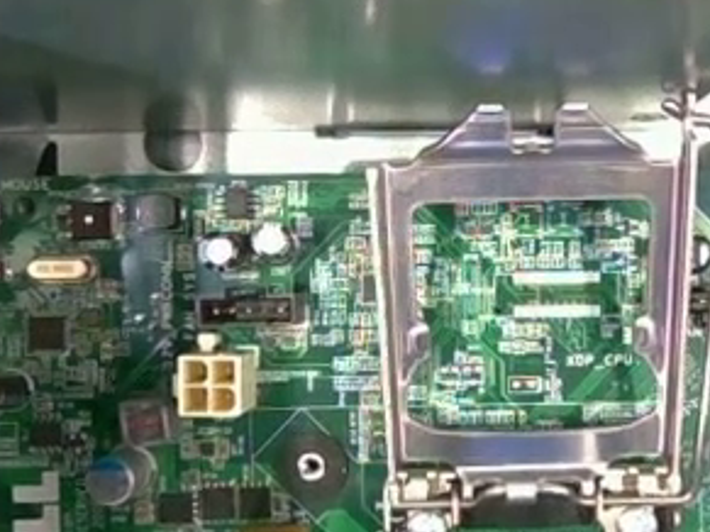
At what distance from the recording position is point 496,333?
0.541 feet

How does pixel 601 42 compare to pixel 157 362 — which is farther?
pixel 157 362

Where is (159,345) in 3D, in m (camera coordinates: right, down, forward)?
(-0.033, 0.014, 0.170)

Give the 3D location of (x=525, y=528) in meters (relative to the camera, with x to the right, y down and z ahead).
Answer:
(0.029, 0.045, 0.161)

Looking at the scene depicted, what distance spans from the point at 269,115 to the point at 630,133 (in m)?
0.063

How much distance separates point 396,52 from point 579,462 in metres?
0.080

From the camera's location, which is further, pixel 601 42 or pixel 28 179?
pixel 28 179

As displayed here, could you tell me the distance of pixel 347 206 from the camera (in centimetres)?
16.8

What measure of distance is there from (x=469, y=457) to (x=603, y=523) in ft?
0.085

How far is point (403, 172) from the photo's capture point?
0.147 m

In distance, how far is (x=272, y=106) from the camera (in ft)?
0.495

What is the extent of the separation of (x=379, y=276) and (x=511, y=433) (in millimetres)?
35

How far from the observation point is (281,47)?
0.373 ft

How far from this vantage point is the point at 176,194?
170 millimetres

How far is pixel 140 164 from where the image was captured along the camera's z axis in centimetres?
17.9

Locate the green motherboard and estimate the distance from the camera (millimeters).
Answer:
(42, 428), 172 millimeters

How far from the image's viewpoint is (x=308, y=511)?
0.167 meters

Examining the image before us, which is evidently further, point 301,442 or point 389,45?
point 301,442
